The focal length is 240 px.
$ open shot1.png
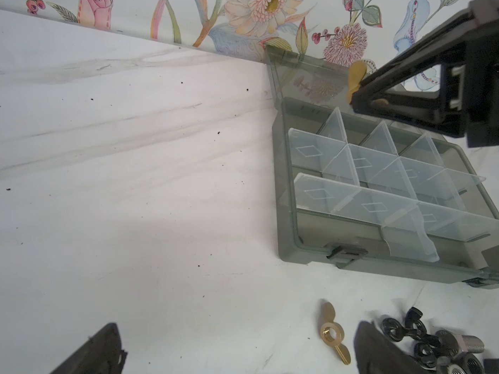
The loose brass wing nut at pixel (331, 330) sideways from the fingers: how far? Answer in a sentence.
The off-center distance of the loose brass wing nut at pixel (331, 330) from the gripper centerline is 8.7 cm to the right.
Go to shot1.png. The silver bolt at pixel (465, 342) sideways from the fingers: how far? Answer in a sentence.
The left-right offset of the silver bolt at pixel (465, 342) with respect to the end effector is 22.7 cm to the right.
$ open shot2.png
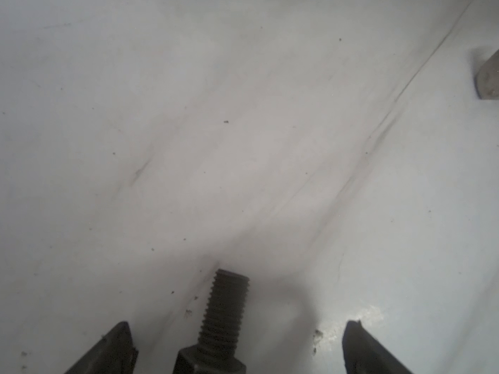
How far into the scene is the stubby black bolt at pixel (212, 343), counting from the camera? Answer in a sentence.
The stubby black bolt at pixel (212, 343) lies at roughly 8.5 cm from the camera.
